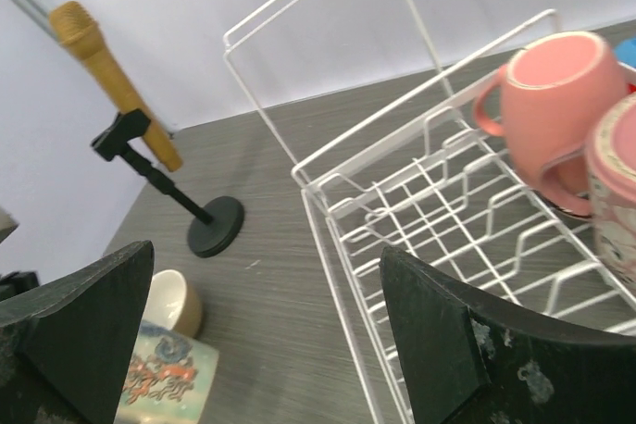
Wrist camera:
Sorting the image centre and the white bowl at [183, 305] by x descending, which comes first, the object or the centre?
the centre
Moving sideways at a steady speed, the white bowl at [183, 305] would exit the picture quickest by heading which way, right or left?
left
